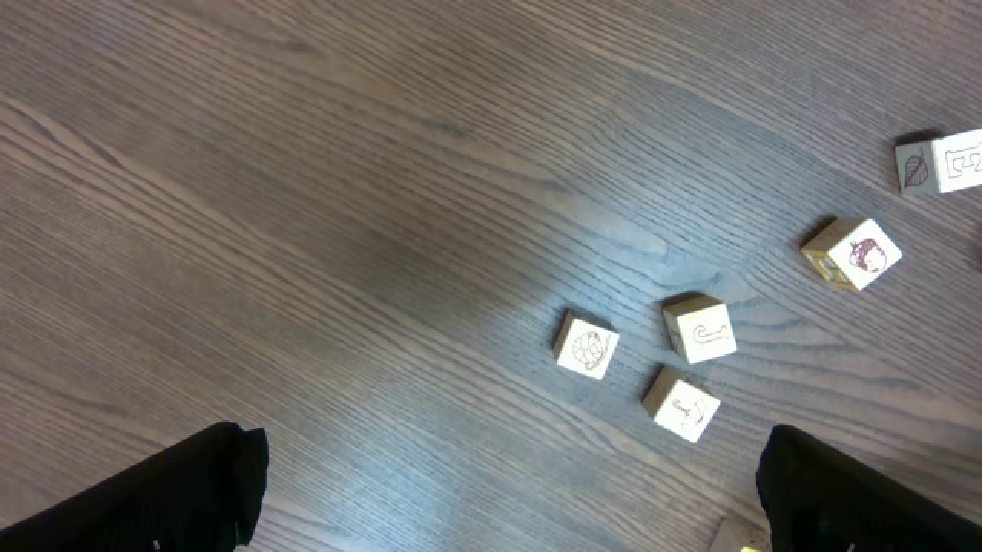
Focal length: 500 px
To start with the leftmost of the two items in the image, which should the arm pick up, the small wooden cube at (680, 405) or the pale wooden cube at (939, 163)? the small wooden cube
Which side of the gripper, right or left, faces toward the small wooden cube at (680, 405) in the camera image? right
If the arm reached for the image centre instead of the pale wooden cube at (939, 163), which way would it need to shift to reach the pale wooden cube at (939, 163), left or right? right
